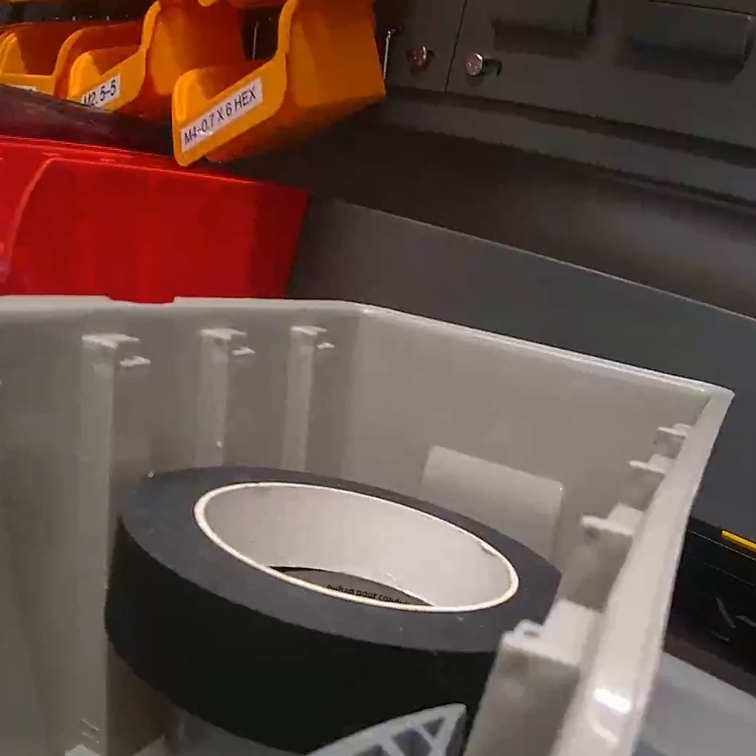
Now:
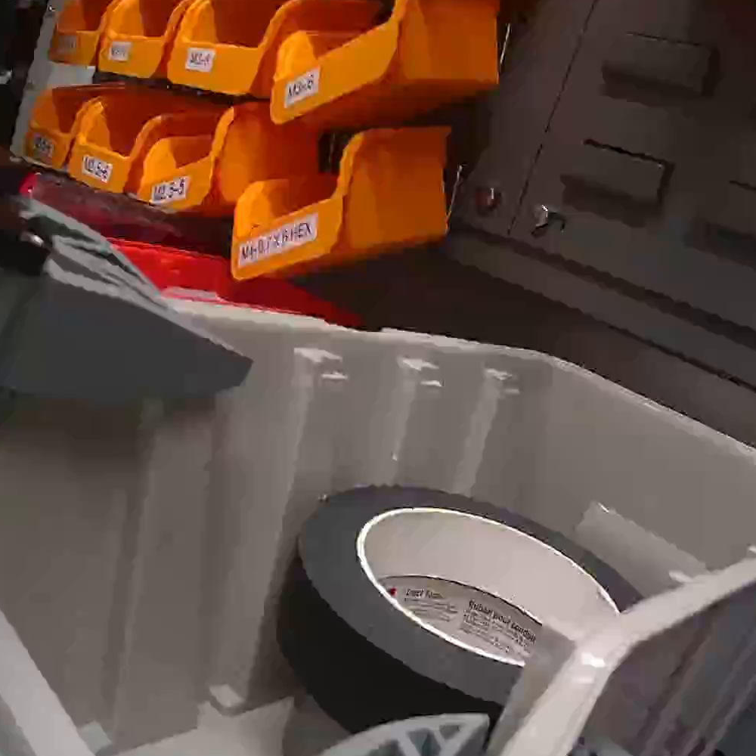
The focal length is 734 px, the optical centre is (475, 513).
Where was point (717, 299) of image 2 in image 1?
[657, 112]
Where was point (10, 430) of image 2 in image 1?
moved
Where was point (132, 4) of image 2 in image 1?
out of view
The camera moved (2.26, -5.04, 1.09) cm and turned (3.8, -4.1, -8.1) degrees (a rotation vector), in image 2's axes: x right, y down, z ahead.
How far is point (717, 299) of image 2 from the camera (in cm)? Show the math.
In image 1: (657, 112)
Lens distortion: too large to triangulate
Estimated depth ≈ 29.5 cm
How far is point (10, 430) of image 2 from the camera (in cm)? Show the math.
In image 1: it moved, so can't triangulate
Estimated depth ≈ 15.1 cm
